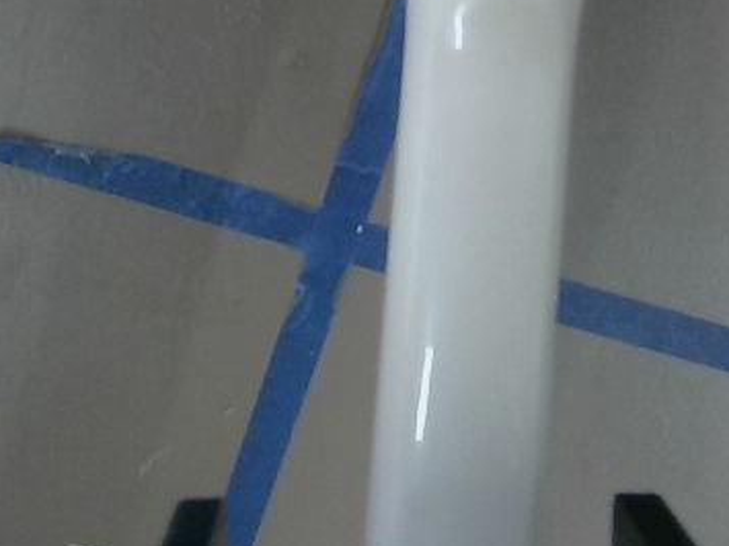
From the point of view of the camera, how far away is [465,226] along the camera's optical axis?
15.8cm

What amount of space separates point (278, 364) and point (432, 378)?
0.213ft

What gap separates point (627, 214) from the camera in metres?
0.194

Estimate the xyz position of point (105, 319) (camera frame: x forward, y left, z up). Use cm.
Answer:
(20.0, 5.4, -1.0)

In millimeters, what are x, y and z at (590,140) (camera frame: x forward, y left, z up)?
(188, -45, 26)

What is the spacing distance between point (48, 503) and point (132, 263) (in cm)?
6.2

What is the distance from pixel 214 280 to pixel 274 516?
0.059 meters

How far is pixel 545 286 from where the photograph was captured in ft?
0.531

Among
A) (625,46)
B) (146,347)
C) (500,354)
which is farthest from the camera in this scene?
(146,347)

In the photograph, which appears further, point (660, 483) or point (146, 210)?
point (660, 483)

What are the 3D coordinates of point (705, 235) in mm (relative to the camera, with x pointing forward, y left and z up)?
(197, -70, 8)

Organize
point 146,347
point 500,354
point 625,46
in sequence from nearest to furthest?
point 500,354, point 625,46, point 146,347

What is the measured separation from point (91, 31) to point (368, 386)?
0.093 m

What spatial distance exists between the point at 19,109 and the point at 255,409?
8.0 cm

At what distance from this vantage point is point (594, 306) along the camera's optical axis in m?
0.202

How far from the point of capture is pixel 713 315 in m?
0.204

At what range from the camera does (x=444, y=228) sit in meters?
0.159

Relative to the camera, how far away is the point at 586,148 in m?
0.189

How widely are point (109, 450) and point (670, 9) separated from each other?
0.149 meters

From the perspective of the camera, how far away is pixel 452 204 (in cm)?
15.8

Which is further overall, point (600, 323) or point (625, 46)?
point (600, 323)

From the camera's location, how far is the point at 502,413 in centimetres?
14.8

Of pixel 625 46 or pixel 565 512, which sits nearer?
pixel 625 46
